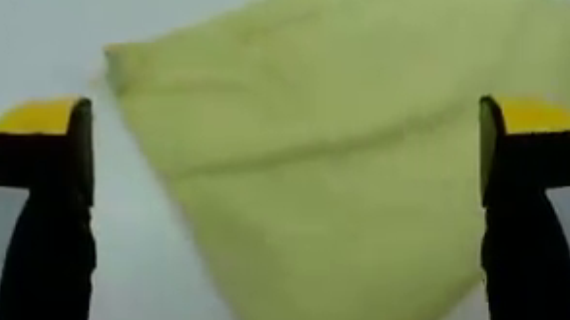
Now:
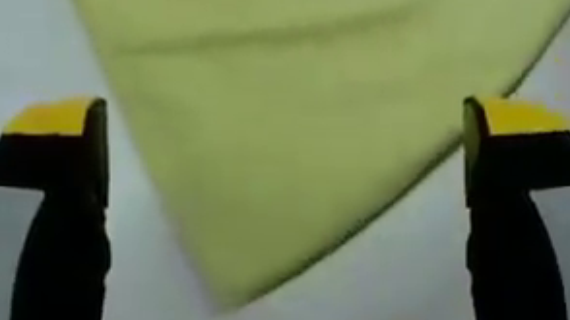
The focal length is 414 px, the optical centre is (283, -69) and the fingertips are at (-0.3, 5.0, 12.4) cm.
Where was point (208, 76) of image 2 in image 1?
[276, 194]
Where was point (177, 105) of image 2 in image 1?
[246, 227]
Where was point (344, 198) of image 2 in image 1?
[420, 306]
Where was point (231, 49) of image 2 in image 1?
[296, 162]
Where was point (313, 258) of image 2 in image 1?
out of view
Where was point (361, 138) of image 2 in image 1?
[431, 243]
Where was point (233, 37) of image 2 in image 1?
[297, 148]
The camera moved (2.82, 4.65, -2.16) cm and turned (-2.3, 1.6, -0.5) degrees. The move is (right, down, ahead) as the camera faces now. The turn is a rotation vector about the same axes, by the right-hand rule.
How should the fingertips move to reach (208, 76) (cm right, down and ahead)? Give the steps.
Same point in image 1: (276, 194)
Lens distortion: too large to triangulate
Depth by eye ~ 19.5 cm
Right of the camera ~ -3.8 cm
Down from the camera ~ 7.3 cm
Offset = (right, down, depth) - fingertips = (-3.8, 7.3, 19.5) - (-0.3, 5.0, 12.4) = (-3.5, 2.3, 7.1) cm
Would the fingertips close on that exact spot? no
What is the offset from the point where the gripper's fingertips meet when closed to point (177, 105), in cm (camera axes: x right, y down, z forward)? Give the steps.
Same point in image 1: (246, 227)
Lens distortion: too large to triangulate
Depth by eye ~ 17.9 cm
Right of the camera ~ -5.0 cm
Down from the camera ~ 8.3 cm
Offset = (right, down, depth) - fingertips = (-5.0, 8.3, 17.9) - (-0.3, 5.0, 12.4) = (-4.7, 3.3, 5.5) cm
Would the fingertips close on that exact spot? no
